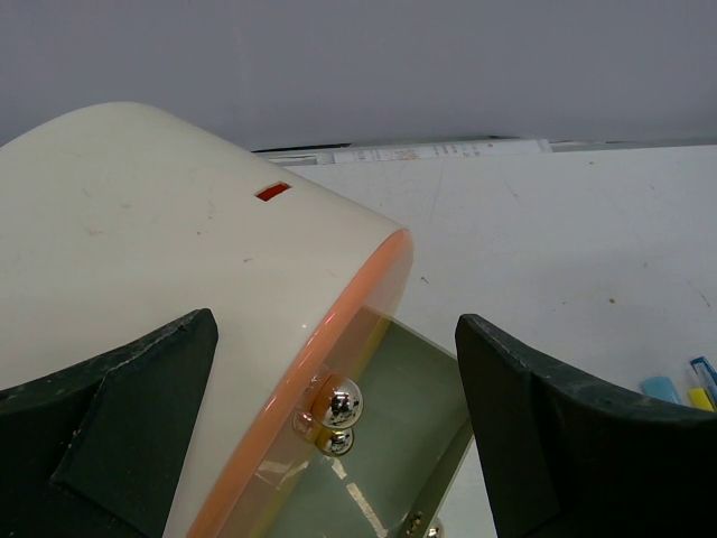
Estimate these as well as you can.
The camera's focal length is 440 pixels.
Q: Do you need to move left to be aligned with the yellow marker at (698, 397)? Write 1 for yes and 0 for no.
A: 0
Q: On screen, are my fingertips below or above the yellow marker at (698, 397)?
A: In the frame, the fingertips are above the yellow marker at (698, 397).
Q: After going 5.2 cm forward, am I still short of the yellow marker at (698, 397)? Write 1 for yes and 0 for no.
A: 1
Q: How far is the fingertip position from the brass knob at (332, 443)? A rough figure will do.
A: 0.12 m away.
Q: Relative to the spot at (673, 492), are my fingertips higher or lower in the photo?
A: In the photo, the fingertips appear higher than the spot at (673, 492).
